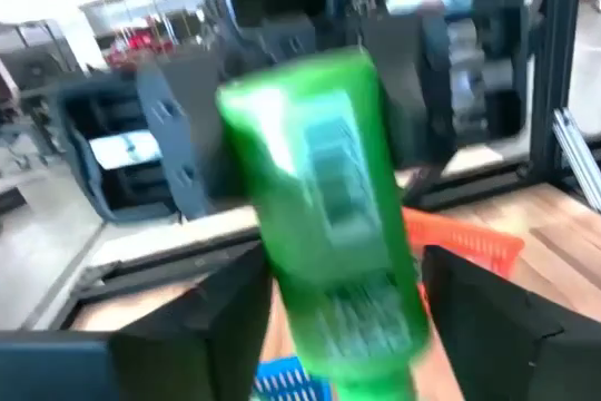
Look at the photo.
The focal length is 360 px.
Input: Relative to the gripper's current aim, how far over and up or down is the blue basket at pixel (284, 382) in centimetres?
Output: left: 3.8 centimeters, then down: 18.8 centimeters
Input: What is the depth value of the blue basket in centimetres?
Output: 30.1 centimeters
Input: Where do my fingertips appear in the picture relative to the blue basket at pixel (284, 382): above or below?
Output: above
